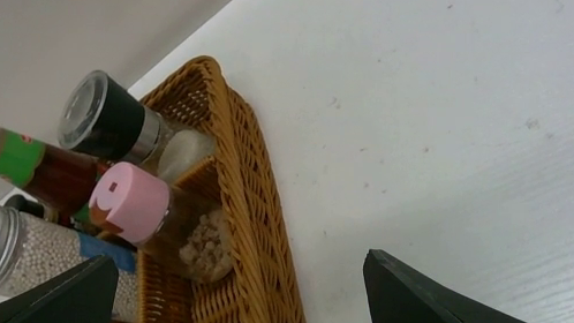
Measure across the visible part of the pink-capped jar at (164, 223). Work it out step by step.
True size: about 5.1 cm
Edges: (150, 255), (180, 189)
Size in pixels = sqrt((180 - 150)^2 + (255 - 189)^2) = 72 px
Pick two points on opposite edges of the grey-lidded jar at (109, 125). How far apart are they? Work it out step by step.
True size: about 10.1 cm
Edges: (68, 100), (184, 171)
Size in pixels = sqrt((184 - 68)^2 + (171 - 100)^2) = 136 px
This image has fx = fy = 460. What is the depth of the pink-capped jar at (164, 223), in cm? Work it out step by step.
Depth = focal length * true size / size in pixels = 460 * 5.1 / 72 = 32.6 cm
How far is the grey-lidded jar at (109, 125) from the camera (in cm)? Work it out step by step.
Depth = focal length * true size / size in pixels = 460 * 10.1 / 136 = 34.2 cm
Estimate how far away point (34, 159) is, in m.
0.346
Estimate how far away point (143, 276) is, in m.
0.340
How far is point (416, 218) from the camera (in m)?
0.281
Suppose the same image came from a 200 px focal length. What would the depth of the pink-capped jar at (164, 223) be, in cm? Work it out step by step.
Depth = focal length * true size / size in pixels = 200 * 5.1 / 72 = 14.2 cm
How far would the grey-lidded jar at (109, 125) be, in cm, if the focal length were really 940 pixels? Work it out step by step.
Depth = focal length * true size / size in pixels = 940 * 10.1 / 136 = 69.8 cm
